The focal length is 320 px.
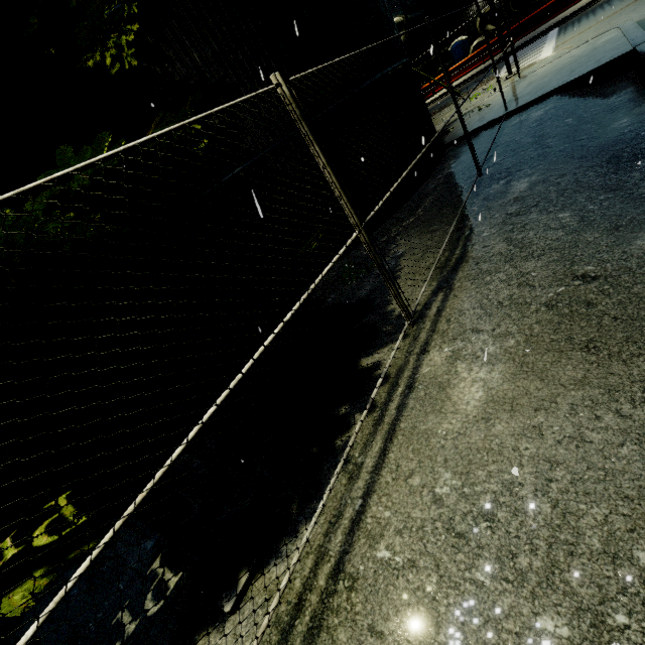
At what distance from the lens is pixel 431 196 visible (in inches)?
320

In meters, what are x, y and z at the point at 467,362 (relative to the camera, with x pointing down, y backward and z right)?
(0.41, -3.32, 1.49)

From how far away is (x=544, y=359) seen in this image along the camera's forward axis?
292cm

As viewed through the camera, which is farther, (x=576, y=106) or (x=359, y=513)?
(x=576, y=106)

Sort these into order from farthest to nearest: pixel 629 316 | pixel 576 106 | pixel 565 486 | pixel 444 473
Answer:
1. pixel 576 106
2. pixel 629 316
3. pixel 444 473
4. pixel 565 486

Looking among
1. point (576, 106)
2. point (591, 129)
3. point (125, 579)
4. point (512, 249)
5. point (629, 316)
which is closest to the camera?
point (629, 316)

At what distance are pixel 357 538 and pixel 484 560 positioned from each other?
906mm

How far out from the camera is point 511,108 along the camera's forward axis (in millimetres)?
10047

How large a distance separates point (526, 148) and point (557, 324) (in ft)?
19.4

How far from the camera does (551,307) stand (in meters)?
3.34

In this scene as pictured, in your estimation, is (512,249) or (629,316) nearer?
(629,316)

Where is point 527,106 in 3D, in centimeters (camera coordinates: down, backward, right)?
(-644, -960, 611)

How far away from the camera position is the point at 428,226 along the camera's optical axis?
6699mm

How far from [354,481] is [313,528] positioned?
52 cm

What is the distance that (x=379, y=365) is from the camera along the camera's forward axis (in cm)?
405

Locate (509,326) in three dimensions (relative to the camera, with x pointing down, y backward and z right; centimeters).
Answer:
(4, -339, 196)

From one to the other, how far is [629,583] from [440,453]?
4.01ft

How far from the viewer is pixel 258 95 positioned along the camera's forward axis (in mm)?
2822

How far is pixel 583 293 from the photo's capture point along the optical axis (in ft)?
10.9

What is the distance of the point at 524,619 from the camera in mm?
1912

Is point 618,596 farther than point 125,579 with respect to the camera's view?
No

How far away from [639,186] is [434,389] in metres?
4.30

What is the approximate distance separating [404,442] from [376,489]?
48 centimetres
